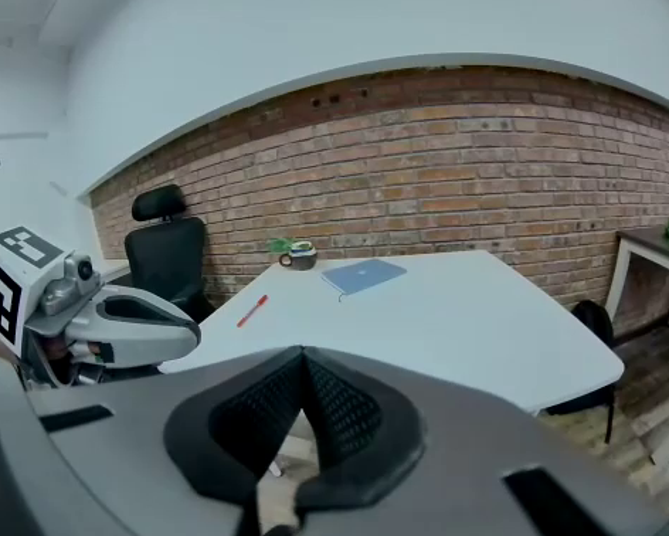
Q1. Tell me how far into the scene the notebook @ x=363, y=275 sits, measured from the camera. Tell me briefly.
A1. Close to 64.7 cm.

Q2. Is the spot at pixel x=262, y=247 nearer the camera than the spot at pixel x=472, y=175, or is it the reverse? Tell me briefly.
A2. The spot at pixel x=472, y=175 is in front.

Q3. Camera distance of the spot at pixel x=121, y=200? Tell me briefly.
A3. Roughly 113.1 cm.

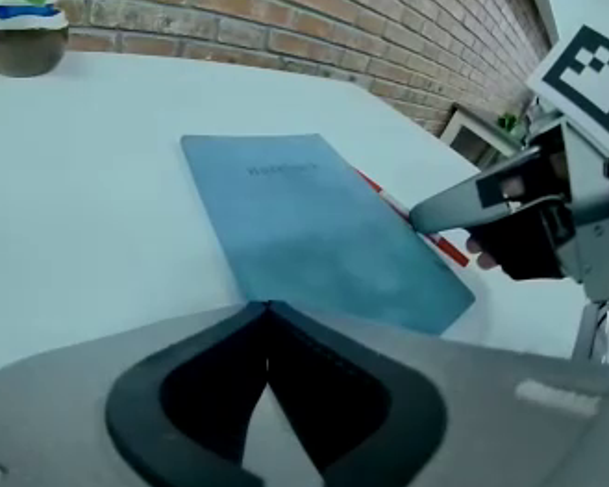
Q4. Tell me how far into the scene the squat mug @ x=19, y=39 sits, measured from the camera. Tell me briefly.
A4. Close to 14.1 cm.

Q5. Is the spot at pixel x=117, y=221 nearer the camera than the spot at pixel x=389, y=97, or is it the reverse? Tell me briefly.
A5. The spot at pixel x=117, y=221 is in front.

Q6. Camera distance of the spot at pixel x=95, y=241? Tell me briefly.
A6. Roughly 13.0 cm.

